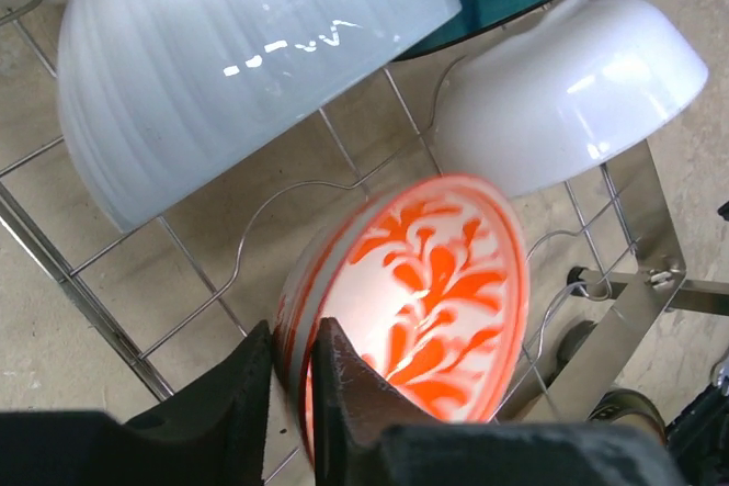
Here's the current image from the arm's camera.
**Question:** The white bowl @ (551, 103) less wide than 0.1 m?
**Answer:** Yes

